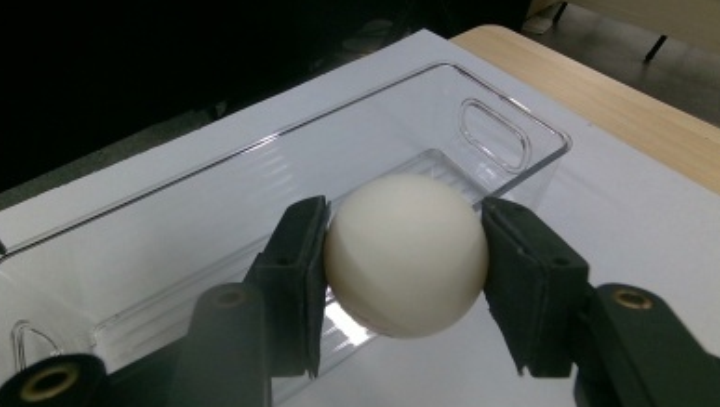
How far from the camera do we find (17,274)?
175 millimetres

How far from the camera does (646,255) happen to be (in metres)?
0.235

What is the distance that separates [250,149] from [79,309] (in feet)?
0.432

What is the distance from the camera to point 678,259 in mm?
232

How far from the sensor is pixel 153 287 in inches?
9.43

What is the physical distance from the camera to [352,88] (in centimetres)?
36.6

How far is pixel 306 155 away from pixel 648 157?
0.806 ft

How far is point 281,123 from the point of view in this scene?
1.114ft

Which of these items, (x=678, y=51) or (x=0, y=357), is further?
(x=678, y=51)

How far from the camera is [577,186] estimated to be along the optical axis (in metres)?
0.273

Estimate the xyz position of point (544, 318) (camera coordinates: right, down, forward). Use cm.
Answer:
(3.4, 2.1, 7.3)

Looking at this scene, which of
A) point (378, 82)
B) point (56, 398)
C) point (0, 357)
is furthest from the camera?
point (378, 82)

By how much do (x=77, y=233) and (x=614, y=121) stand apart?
1.293ft

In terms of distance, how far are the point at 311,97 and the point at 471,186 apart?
0.551ft

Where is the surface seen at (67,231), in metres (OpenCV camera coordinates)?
(-0.128, 0.012, 0.177)

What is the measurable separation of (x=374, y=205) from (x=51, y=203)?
312 millimetres

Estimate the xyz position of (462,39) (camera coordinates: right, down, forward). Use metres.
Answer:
(0.115, -0.184, 0.451)

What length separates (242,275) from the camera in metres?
0.241

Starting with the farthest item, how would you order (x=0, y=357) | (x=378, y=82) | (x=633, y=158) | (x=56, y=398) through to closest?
(x=378, y=82)
(x=633, y=158)
(x=0, y=357)
(x=56, y=398)

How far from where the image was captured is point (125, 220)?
189 mm

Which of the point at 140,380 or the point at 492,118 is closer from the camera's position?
the point at 140,380

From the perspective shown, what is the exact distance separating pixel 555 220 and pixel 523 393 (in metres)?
0.113

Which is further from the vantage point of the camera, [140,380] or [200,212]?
[200,212]
